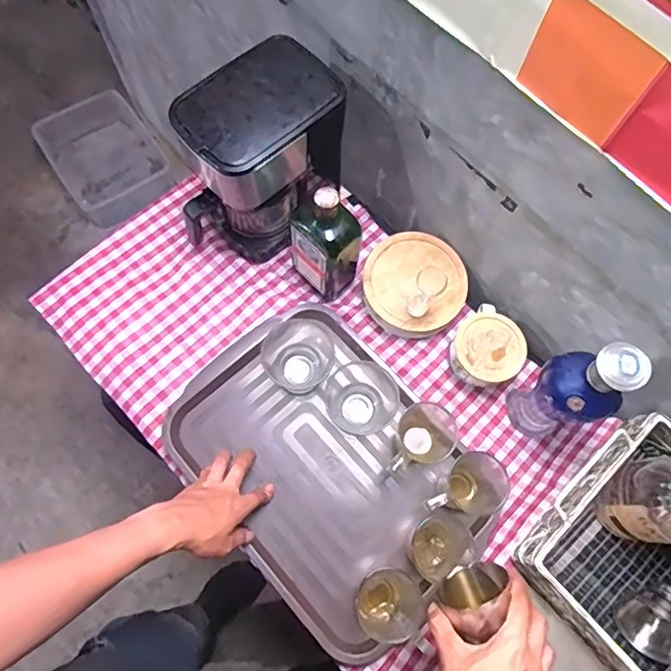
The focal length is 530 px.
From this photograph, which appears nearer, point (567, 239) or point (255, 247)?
point (567, 239)

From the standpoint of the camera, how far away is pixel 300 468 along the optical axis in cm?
74.2

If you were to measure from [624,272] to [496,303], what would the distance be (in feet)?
0.741

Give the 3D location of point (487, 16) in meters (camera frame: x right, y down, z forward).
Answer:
(0.144, -0.300, 0.480)

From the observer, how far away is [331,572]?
0.698 metres

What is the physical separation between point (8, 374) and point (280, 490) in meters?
1.067

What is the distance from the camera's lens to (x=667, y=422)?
639 mm

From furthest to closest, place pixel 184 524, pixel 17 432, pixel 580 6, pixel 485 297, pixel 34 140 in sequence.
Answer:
pixel 34 140 > pixel 17 432 > pixel 485 297 > pixel 184 524 > pixel 580 6

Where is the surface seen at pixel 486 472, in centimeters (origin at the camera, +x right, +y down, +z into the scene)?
(18.1, 16.2, 63.4)

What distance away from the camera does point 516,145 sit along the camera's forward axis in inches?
22.17

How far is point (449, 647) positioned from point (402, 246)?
20.09 inches

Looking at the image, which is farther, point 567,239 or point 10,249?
point 10,249

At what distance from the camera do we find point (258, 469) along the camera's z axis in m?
0.740

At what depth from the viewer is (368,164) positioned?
0.819 m

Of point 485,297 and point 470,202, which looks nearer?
point 470,202

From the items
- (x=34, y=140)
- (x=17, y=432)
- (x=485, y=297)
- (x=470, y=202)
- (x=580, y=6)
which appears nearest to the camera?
(x=580, y=6)

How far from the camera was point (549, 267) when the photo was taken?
0.645m

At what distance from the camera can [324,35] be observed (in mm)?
682

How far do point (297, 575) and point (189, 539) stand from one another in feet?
0.612

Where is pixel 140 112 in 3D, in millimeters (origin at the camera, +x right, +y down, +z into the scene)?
(-564, -649, 1529)

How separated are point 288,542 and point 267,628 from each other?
0.690m

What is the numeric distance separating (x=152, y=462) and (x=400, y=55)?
3.988ft

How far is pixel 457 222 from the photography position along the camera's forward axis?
29.45 inches
